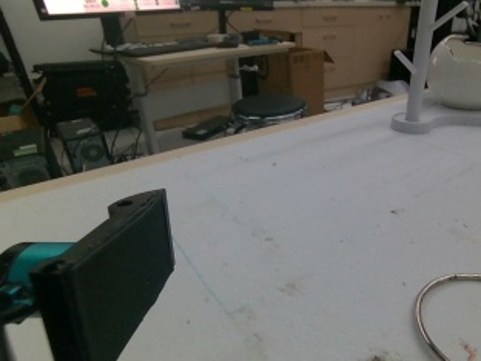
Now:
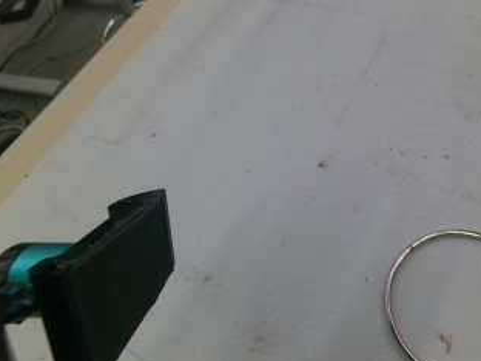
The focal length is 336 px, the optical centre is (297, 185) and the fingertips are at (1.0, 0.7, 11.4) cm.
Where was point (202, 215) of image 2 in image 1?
[286, 209]
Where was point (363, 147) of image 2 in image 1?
[432, 213]
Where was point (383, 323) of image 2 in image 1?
[410, 316]
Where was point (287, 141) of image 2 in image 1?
[371, 193]
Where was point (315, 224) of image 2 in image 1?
[373, 239]
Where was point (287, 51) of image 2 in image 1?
[392, 156]
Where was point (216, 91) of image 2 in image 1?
[330, 158]
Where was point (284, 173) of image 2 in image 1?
[361, 207]
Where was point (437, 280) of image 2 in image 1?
[472, 305]
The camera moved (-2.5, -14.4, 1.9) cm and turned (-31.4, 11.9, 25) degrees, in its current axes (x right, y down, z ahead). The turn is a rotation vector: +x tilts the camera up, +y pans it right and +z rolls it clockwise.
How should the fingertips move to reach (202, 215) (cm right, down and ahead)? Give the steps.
In image 1: (286, 209)
Lens distortion: small
Corrected for the turn = (286, 209) rotated by (31.4, -11.9, -25) degrees = (178, 36)
Disparity in y = 36 − 215 = -179 px
Pixels from centre = 36 − 185 = -149 px
Depth = (focal length × move down − pixels from centre × move ahead) / disparity = (336 × (-14.4) − (-149) × 1.9) / (-179) = (-4838.4 − (-283.1)) / (-179) = -4555.3 / (-179) = 25.4 cm
Right of the camera = (x − centre x) × depth / focal length = (202 − 297) × 25.4 / 336 = -7.2 cm
Down from the camera = (y − centre y) × depth / focal length = (215 − 185) × 25.4 / 336 = 2.3 cm
Offset = (right, down, depth) − fingertips = (-7.2, 2.3, 25.4) − (1.0, 0.7, 11.4) = (-8.2, 1.6, 14.0) cm
Between the fingers? no
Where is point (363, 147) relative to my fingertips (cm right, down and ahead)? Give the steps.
In image 1: (432, 213)
Lens distortion: small
Corrected for the turn = (432, 213) rotated by (31.4, -11.9, -25) degrees = (327, -27)
Disparity in y = -27 − 147 = -174 px
Pixels from centre = -27 − 185 = -212 px
Depth = (focal length × move down − pixels from centre × move ahead) / disparity = (336 × (-14.4) − (-212) × 1.9) / (-174) = (-4838.4 − (-402.8)) / (-174) = -4435.6 / (-174) = 25.5 cm
Right of the camera = (x − centre x) × depth / focal length = (363 − 297) × 25.5 / 336 = 5.0 cm
Down from the camera = (y − centre y) × depth / focal length = (147 − 185) × 25.5 / 336 = -2.9 cm
Offset = (right, down, depth) − fingertips = (5.0, -2.9, 25.5) − (1.0, 0.7, 11.4) = (4.0, -3.6, 14.1) cm
Between the fingers? no
